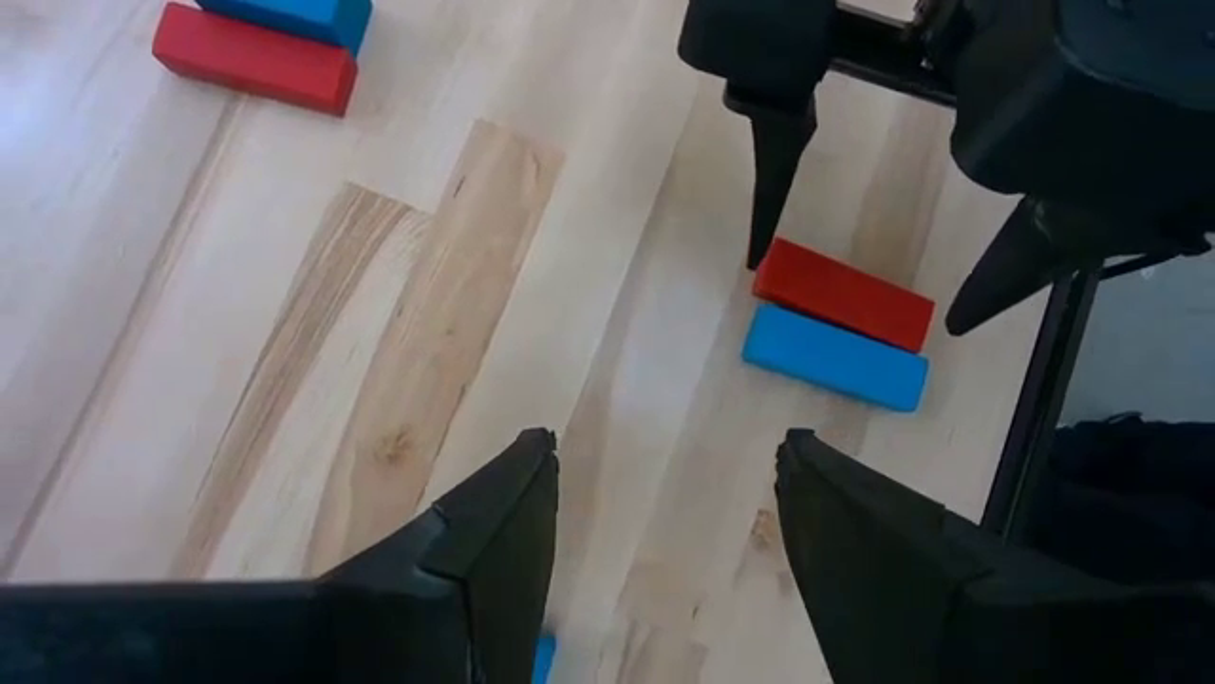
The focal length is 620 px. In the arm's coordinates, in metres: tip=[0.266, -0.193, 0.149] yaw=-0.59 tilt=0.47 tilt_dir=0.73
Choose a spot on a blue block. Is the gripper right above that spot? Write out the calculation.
Blue block: at (800, 348)
Going straight down, the gripper lands at: (593, 429)
Gap right in the image ≈ 0.085 m
Gap up in the image ≈ 0.033 m
Image right, in the arm's axes = (cos(yaw), sin(yaw)) = (cos(-0.59), sin(-0.59)) = (0.831, -0.556)
Image up, in the arm's axes = (-sin(yaw), cos(yaw)) = (0.556, 0.831)
Move = gap right * image right + gap up * image up = 0.085 * (0.831, -0.556) + 0.033 * (0.556, 0.831) = (0.089, -0.020) m
New position = tip + move = (0.266, -0.193) + (0.089, -0.020) = (0.355, -0.213) m
Distance to move = sqrt(0.089^2 + (-0.020)^2) = 0.091 m
Lined up (within 0.02 m)? 0.091 >= 0.02, so no
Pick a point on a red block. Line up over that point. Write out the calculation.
Red block: at (221, 50)
Going straight down, the gripper lands at: (593, 429)
Gap right in the image ≈ -0.155 m
Gap up in the image ≈ 0.154 m
Image right, in the arm's axes = (cos(yaw), sin(yaw)) = (cos(-0.59), sin(-0.59)) = (0.831, -0.556)
Image up, in the arm's axes = (-sin(yaw), cos(yaw)) = (0.556, 0.831)
Move = gap right * image right + gap up * image up = -0.155 * (0.831, -0.556) + 0.154 * (0.556, 0.831) = (-0.043, 0.214) m
New position = tip + move = (0.266, -0.193) + (-0.043, 0.214) = (0.223, 0.021) m
Distance to move = sqrt((-0.043)^2 + 0.214^2) = 0.218 m
Lined up before moving (within 0.02 m)? 0.218 >= 0.02, so no
